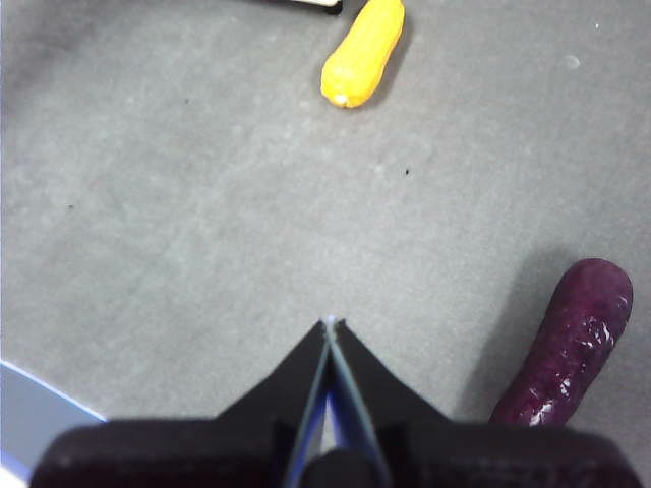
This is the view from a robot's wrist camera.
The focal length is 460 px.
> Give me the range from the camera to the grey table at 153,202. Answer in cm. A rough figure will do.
It's 37 cm away.
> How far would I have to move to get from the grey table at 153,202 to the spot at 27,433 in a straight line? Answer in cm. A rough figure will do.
Best guess: 18 cm.
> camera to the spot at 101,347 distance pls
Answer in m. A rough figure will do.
0.32 m.
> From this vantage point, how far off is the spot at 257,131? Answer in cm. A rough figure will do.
Close to 39 cm.
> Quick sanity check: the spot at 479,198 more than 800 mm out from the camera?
no
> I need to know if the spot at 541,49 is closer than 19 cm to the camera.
no
